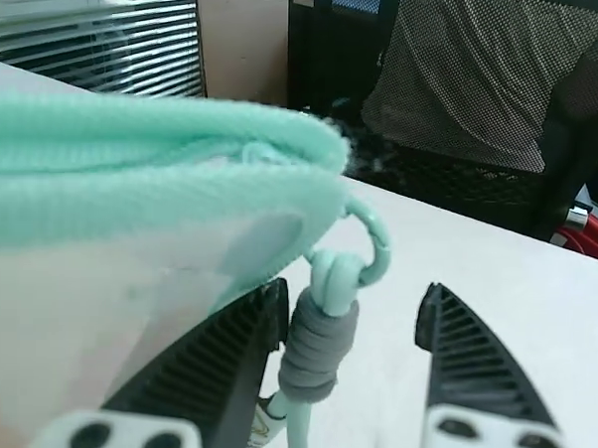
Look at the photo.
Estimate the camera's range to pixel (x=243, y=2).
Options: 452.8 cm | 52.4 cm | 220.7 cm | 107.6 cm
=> 107.6 cm
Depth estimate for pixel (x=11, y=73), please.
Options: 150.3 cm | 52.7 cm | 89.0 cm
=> 52.7 cm
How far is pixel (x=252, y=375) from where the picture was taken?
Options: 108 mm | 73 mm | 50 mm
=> 108 mm
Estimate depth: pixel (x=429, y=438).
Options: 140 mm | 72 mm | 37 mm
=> 72 mm
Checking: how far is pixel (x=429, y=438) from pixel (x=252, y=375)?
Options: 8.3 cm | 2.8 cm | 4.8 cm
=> 4.8 cm
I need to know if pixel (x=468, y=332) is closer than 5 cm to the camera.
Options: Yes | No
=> No
